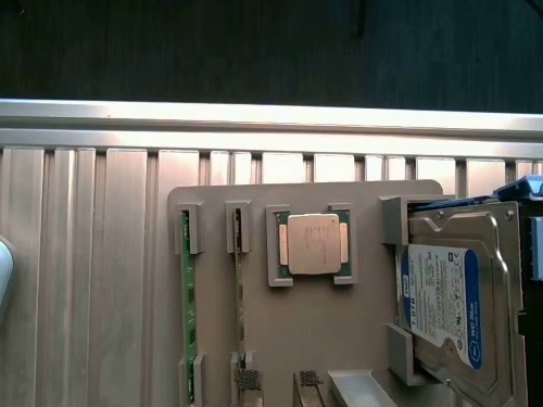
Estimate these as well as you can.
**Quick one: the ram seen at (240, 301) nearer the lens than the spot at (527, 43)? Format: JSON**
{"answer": true}

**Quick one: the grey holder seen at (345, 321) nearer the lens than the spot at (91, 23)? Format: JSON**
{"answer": true}

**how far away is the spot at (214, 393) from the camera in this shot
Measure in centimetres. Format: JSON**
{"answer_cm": 30.8}

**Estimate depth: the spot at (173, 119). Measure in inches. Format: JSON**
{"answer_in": 13.0}

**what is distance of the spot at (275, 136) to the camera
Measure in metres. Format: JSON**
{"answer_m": 0.335}

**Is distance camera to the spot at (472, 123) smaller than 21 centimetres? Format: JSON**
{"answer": false}

